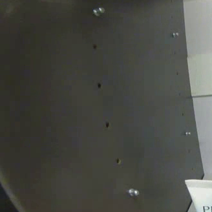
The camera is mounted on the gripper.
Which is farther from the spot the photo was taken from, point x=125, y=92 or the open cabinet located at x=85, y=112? Point x=125, y=92
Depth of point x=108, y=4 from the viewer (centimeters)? 16.5 cm
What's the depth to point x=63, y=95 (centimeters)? 13.0 cm
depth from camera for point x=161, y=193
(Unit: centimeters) 19.7 cm
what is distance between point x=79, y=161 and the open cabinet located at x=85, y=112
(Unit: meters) 0.034 m
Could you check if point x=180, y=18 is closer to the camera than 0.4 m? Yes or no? Yes
